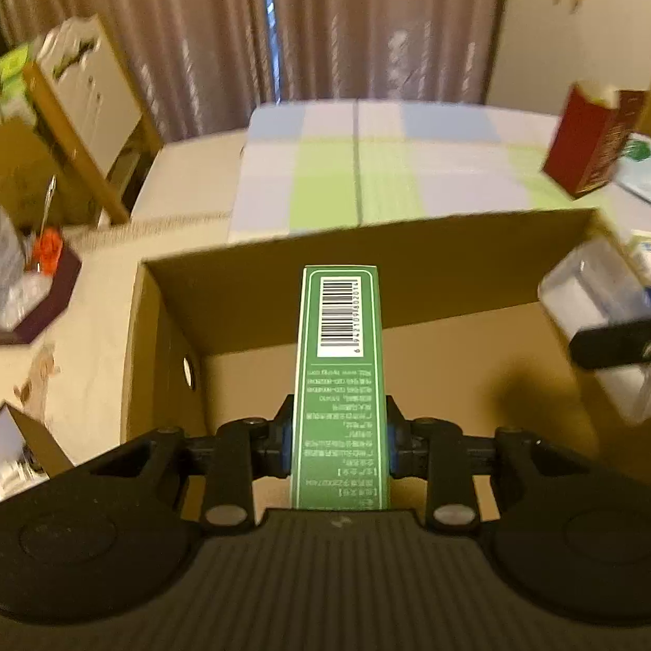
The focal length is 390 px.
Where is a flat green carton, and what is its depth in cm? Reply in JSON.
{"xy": [340, 373], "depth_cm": 12.8}
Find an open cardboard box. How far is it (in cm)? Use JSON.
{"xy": [454, 258], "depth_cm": 26.9}
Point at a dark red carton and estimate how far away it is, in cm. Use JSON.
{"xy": [589, 143], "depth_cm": 37.0}
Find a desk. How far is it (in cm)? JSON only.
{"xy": [380, 169], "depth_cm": 44.9}
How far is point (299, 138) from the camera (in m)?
0.484
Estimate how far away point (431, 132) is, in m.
0.500
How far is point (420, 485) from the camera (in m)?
0.258
